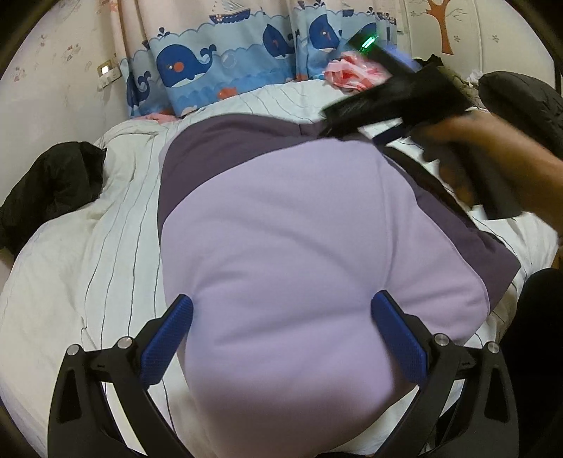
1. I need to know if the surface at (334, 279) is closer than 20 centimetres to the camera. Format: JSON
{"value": true}
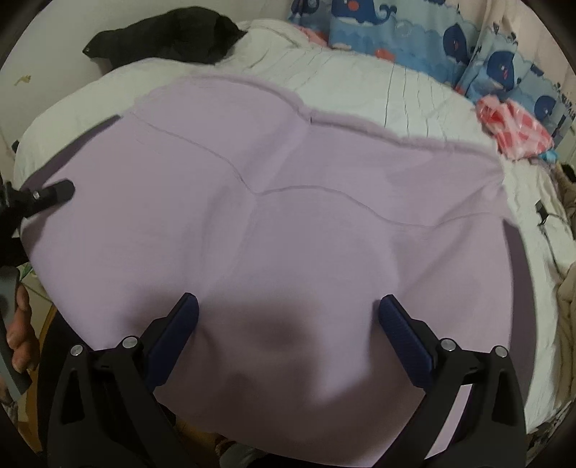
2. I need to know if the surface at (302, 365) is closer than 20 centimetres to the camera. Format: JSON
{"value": true}
